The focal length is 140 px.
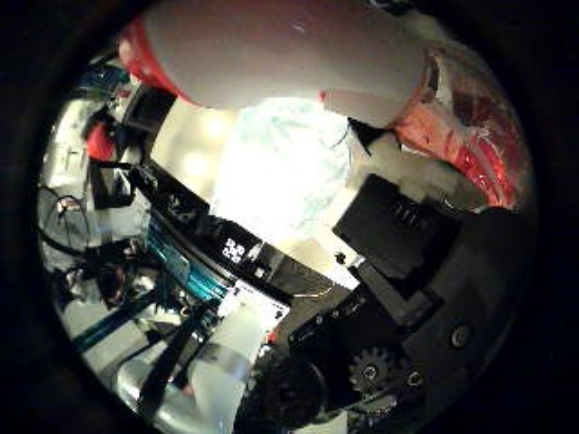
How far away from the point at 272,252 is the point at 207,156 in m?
0.534

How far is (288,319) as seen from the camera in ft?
3.776

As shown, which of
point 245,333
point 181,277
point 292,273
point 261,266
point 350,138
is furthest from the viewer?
point 292,273

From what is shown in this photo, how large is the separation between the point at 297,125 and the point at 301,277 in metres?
1.094

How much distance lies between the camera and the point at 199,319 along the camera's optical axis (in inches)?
9.23

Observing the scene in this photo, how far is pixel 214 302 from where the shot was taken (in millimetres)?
288

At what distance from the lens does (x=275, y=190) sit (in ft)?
0.945

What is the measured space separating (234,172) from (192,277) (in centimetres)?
29.7

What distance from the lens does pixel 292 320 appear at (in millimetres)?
1147

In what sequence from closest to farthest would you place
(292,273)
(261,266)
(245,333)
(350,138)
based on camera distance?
(245,333) → (350,138) → (261,266) → (292,273)

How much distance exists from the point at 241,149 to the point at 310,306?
1.335 m

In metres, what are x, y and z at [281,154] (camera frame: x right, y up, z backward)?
(-0.014, 0.125, -0.273)

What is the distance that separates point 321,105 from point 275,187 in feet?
0.639

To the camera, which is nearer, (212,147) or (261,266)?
(212,147)

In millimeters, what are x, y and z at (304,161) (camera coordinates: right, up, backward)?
(34, 104, -261)

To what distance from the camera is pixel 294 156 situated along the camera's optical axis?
26.4cm

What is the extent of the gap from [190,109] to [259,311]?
2.021ft

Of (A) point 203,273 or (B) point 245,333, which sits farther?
(A) point 203,273

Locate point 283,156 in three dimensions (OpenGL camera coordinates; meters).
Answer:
(-0.010, 0.121, -0.273)

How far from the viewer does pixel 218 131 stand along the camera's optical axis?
11.87 inches

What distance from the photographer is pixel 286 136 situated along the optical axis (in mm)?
254

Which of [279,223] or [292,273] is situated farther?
[292,273]

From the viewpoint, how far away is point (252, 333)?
0.213m
